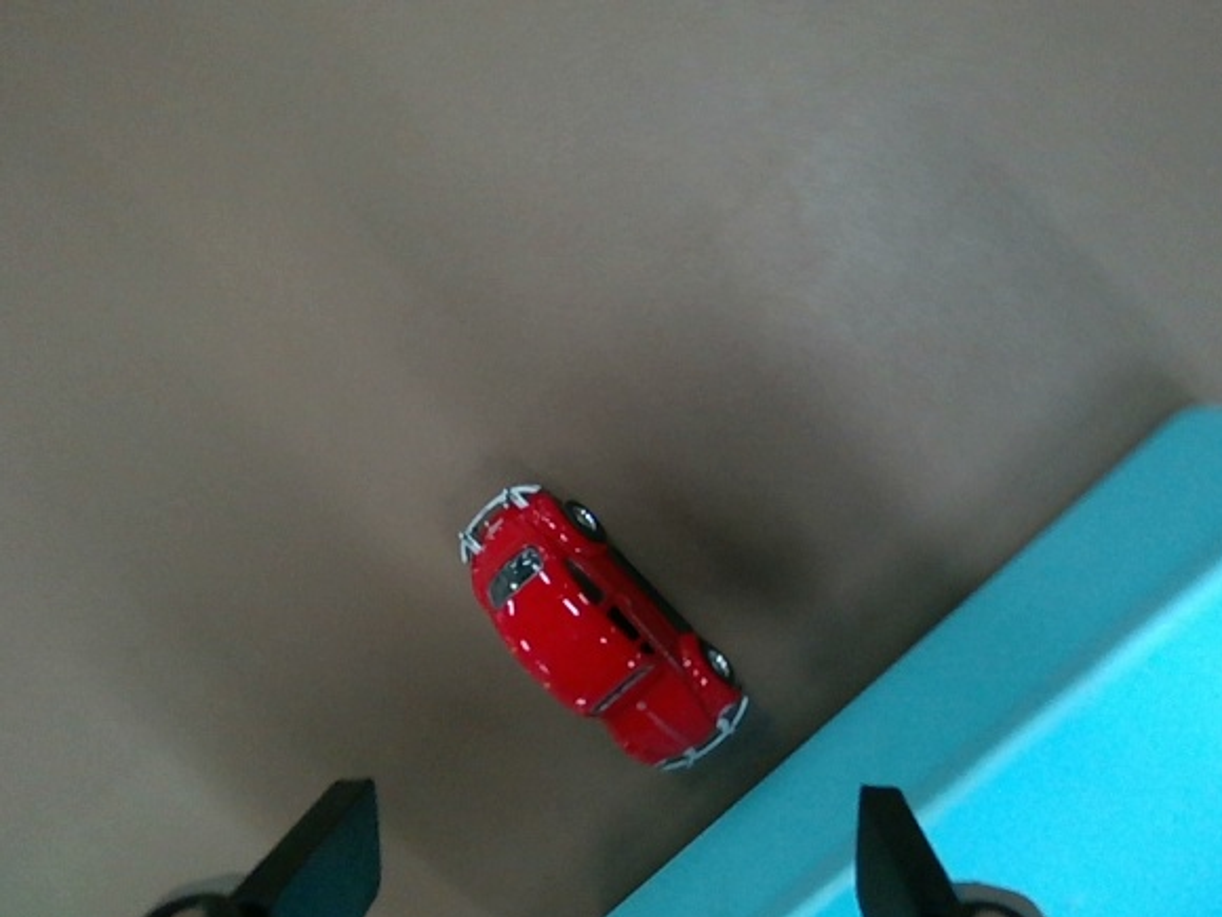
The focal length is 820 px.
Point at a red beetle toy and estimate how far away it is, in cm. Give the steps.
Position in the image: (578, 616)
Edge pixels: (483, 508), (707, 751)
Apparent size = sqrt((707 - 483)**2 + (751 - 508)**2) = 330 px
Actual size ~ 11.2 cm
Depth = focal length * actual size / apparent size = 820 * 11.2 / 330 = 27.8 cm
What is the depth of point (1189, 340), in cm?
24.7
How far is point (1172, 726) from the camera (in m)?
0.276
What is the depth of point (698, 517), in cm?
28.0
